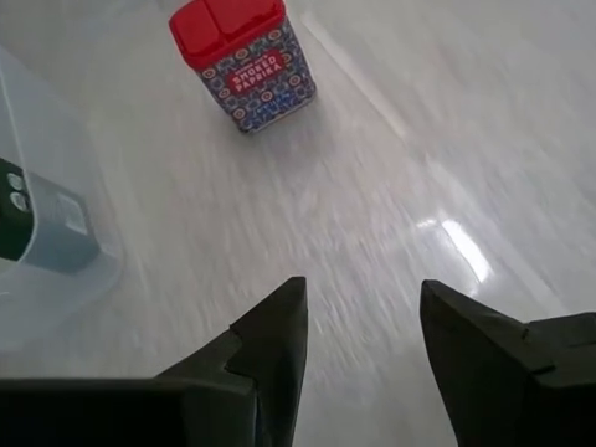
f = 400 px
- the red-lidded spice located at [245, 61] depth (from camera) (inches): 9.7
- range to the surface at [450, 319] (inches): 3.2
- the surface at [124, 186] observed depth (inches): 12.9
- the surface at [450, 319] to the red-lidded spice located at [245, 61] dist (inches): 8.3
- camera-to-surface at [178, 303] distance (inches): 10.9
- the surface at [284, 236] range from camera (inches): 10.7
